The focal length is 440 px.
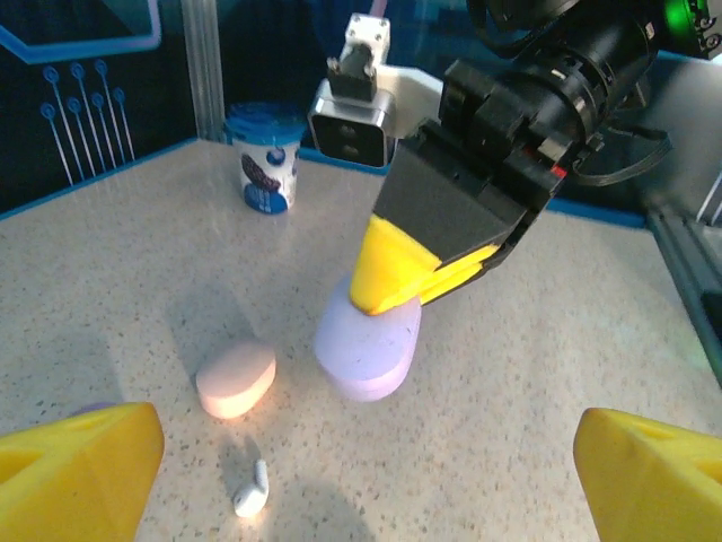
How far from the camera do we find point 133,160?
2.193 feet

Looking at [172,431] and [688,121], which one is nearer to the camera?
[172,431]

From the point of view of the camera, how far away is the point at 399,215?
18.0 centimetres

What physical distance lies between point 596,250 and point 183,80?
676mm

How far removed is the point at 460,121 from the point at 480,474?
205mm

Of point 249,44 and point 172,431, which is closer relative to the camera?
point 172,431

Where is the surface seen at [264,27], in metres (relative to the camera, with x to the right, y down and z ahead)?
(-0.152, -0.382, 0.686)

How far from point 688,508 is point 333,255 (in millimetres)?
413

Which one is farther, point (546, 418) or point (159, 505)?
point (546, 418)

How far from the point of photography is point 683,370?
13.94 inches

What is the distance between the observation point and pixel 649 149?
0.587m

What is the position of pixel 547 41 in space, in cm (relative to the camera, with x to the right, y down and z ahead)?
(9.4, -11.5, 21.8)

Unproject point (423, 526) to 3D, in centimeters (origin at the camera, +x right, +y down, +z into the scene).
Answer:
(3.4, 13.9, 23.7)

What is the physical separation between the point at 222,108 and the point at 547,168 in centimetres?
72.6

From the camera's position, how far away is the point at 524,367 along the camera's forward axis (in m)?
0.346

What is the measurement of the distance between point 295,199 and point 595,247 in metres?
0.376

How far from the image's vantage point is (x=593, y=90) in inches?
8.16

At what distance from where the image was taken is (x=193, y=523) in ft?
0.754

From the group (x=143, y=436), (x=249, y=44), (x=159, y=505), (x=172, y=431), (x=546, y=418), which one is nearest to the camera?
(x=143, y=436)

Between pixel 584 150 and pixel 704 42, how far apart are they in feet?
0.212

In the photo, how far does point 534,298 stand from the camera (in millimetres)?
426

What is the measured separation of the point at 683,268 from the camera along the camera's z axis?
0.494 metres

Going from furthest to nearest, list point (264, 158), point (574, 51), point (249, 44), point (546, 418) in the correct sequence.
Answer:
point (249, 44), point (264, 158), point (546, 418), point (574, 51)
